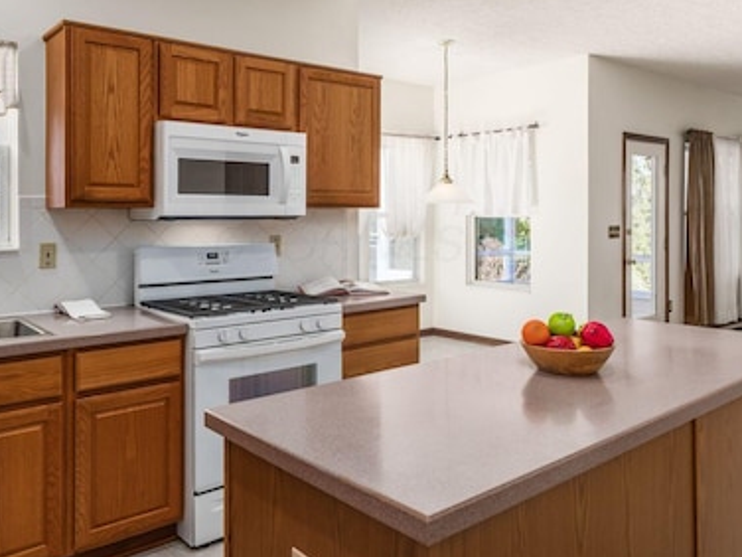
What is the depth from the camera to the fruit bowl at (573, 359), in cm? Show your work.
Opposite edges: (521, 348), (613, 351)
Actual size parallel to the image plane ≈ 24.3 cm
Size in the image = √((613 - 521)² + (351 - 348)²) = 92 px
Focal length ≈ 650 px
Depth = focal length · actual size / size in the image = 650 · 24.3 / 92 = 171.7 cm
